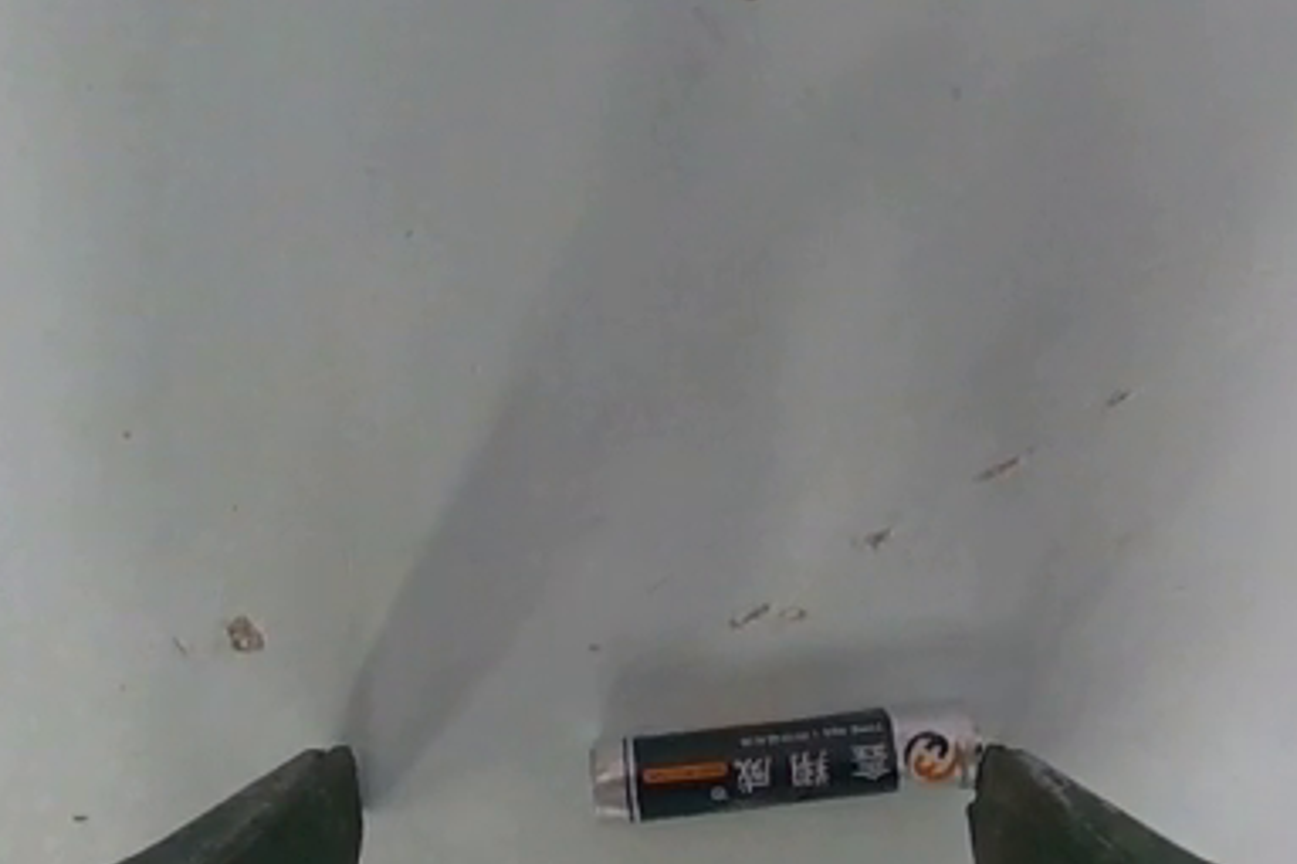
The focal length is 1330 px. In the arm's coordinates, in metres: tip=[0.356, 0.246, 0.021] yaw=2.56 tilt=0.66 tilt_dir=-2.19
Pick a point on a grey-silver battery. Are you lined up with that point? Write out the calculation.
Grey-silver battery: at (865, 750)
Where the gripper would land if lowered vertically: (661, 770)
Error right in the picture ≈ 0.024 m
Error up in the picture ≈ 0.002 m
Picture right, in the arm's axes = (cos(yaw), sin(yaw)) = (cos(2.56), sin(2.56)) = (-0.836, 0.549)
Picture up, in the arm's axes = (-sin(yaw), cos(yaw)) = (-0.549, -0.836)
Move = error right · picture right + error up · picture up = 0.024 · (-0.836, 0.549) + 0.002 · (-0.549, -0.836) = (-0.021, 0.012) m
Goal = tip + move = (0.356, 0.246) + (-0.021, 0.012) = (0.335, 0.258) m
Length of the move = √((-0.021)² + 0.012²) = 0.024 m
Lined up (within 0.02 m)? 0.024 ≥ 0.02, so no
